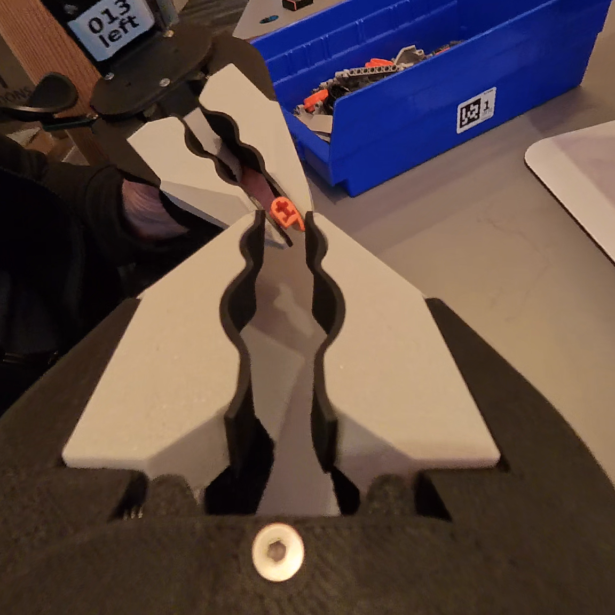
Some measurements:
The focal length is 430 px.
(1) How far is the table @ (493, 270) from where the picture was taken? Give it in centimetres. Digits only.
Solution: 31.0
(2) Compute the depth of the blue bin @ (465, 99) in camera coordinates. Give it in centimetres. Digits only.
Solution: 36.5
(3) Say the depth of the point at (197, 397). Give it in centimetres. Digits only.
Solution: 7.4
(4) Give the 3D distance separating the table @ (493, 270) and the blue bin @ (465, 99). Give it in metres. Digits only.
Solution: 0.166
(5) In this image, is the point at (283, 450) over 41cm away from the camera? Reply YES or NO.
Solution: NO
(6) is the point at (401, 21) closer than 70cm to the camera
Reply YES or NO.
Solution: YES
